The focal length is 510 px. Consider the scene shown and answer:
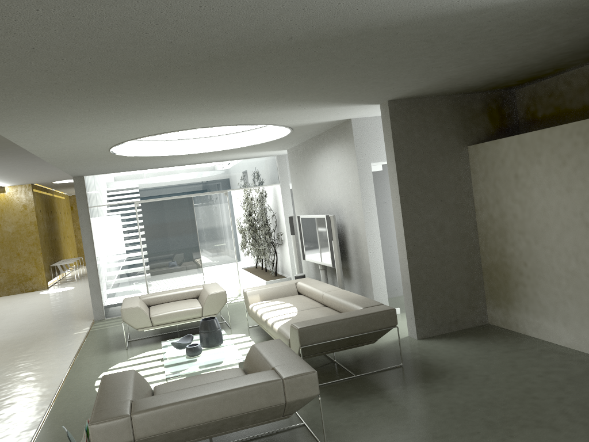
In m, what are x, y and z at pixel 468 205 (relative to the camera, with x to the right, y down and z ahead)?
(2.03, -0.18, 5.94)

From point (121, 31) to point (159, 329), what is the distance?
246 inches

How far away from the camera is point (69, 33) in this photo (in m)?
2.50

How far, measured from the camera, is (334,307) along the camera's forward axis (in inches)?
230

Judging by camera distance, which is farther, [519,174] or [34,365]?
[34,365]

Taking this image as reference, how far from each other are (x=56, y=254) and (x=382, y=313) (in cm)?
1624

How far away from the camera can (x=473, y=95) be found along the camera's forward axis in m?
5.95

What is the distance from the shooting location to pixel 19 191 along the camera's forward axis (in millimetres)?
15582

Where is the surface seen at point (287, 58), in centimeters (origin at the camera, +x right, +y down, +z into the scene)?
(-4, -110, 345)

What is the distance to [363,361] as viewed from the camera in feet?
17.3

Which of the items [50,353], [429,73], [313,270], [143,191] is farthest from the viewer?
[143,191]

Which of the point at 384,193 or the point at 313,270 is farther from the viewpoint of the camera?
the point at 313,270

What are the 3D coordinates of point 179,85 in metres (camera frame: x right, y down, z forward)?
(-0.85, -1.01, 3.79)

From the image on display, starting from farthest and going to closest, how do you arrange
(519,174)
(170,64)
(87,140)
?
(87,140) > (519,174) > (170,64)

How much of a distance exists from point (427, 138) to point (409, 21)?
2921 millimetres

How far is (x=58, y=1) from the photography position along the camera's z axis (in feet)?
7.00

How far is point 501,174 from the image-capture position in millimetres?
5441

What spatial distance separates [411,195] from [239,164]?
5.20 meters

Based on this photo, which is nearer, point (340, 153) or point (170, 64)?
point (170, 64)

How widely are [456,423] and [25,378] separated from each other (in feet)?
17.1

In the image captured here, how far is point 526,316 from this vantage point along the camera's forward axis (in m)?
5.38

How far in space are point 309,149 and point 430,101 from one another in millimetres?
2919

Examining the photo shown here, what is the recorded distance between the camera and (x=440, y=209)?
5.84 meters
